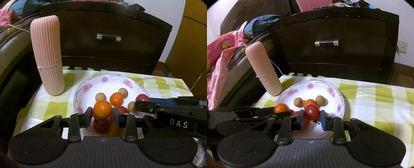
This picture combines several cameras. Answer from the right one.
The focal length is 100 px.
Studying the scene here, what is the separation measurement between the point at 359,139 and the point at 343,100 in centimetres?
16.0

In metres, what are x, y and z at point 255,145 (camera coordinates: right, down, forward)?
(-0.035, 0.035, 0.045)

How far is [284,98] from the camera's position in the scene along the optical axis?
0.886 feet

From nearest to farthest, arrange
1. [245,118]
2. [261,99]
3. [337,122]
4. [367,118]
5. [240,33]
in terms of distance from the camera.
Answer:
[337,122] → [245,118] → [367,118] → [261,99] → [240,33]

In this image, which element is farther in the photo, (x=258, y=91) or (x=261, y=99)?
(x=258, y=91)

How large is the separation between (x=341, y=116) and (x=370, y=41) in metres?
0.276

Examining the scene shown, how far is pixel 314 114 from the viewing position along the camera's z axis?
0.141 meters

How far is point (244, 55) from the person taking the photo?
12.25 inches

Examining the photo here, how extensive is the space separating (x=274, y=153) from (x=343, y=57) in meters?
0.381

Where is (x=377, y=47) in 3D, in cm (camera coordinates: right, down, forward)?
(23.4, -15.2, 26.2)

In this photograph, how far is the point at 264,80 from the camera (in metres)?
0.269

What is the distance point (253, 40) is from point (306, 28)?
251mm

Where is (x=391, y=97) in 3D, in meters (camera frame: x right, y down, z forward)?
(0.216, 0.021, 0.196)

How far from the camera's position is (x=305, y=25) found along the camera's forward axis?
1.009 ft

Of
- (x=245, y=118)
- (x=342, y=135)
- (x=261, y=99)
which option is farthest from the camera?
(x=261, y=99)

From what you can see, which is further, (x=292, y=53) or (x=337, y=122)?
(x=292, y=53)

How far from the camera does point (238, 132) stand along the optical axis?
0.172 feet

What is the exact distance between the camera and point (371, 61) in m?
0.311

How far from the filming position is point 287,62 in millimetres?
487

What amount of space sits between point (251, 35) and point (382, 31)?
1.794 feet

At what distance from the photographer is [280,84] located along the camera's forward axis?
318 millimetres

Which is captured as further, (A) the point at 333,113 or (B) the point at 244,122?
(A) the point at 333,113

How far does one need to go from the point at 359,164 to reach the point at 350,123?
0.053m
